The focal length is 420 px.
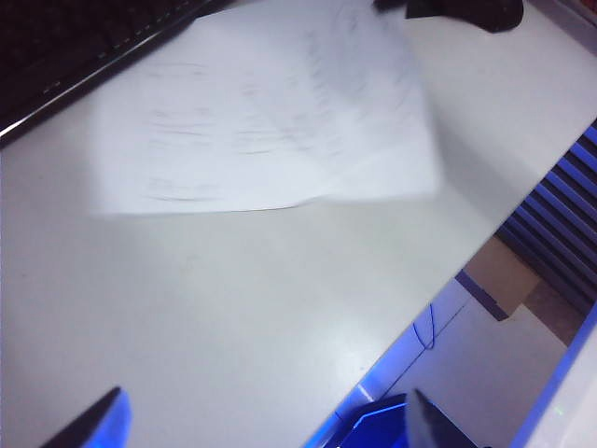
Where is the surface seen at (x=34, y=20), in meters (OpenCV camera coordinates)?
(-0.221, -0.167, 0.343)

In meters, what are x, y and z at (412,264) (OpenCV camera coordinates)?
(0.089, 0.033, 0.356)

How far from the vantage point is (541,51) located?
1.692 feet

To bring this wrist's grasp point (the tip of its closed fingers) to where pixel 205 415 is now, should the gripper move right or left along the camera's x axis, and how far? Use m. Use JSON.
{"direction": "left", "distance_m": 0.057}

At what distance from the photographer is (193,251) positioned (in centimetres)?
32.5

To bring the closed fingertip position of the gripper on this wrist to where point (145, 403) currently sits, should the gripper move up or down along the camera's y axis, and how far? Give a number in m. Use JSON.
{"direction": "down", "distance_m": 0.078}

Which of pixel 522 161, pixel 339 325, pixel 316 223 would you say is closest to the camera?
pixel 339 325

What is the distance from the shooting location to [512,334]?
122.4cm

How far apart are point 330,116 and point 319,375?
24.0 centimetres

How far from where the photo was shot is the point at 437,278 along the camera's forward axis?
0.354 m

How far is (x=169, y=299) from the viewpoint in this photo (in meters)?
0.307

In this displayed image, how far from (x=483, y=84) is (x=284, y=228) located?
0.293 metres

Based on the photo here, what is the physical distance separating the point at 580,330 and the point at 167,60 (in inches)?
17.73

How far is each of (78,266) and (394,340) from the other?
0.781 ft

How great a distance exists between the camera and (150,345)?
0.954 ft

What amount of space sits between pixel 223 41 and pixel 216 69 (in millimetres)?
38

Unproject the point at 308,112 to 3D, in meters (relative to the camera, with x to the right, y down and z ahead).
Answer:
(0.002, -0.108, 0.407)

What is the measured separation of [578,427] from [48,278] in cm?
40.5

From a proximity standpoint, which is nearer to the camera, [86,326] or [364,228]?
[86,326]

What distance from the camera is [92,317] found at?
29.2 cm

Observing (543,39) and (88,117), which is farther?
(543,39)

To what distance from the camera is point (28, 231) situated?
309 millimetres

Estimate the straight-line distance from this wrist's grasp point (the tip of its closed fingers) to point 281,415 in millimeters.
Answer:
212

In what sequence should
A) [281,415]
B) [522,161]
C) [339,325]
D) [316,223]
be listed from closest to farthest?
[281,415]
[339,325]
[316,223]
[522,161]

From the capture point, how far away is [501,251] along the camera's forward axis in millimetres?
1314

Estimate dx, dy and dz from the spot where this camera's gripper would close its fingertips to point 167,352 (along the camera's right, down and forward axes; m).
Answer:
(-0.086, 0.049, 0.196)
